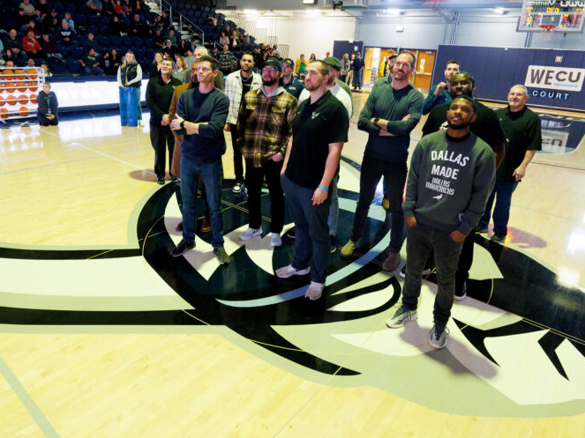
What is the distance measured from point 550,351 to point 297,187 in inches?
81.4

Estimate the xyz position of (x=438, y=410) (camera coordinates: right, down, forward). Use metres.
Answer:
(0.82, 1.08, 2.54)

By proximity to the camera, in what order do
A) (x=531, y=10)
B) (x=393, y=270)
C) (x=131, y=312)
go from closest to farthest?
1. (x=131, y=312)
2. (x=393, y=270)
3. (x=531, y=10)

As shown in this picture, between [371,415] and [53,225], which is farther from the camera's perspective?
[53,225]

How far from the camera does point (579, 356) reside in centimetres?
311

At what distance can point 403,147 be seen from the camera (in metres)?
3.83

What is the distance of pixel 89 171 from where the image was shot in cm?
656

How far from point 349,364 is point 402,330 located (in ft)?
1.93

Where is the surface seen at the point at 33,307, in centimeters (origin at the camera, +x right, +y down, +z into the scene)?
(-193, 66, 318)

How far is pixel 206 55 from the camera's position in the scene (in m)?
3.79

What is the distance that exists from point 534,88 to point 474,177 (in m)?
19.4

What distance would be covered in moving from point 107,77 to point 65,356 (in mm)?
10890

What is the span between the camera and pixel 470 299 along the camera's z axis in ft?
12.3

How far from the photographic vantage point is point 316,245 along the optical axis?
3.37m

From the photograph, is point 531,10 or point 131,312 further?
point 531,10

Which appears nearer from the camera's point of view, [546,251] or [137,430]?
[137,430]

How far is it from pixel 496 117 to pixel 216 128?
2.12 meters

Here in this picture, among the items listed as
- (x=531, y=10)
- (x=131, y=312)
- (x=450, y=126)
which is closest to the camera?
(x=450, y=126)

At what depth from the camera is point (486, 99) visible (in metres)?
20.1

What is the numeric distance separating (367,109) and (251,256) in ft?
5.54

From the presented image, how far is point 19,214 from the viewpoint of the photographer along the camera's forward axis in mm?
4794

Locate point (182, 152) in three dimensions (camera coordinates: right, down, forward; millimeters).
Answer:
(-956, -570, 3776)

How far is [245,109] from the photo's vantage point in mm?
3924
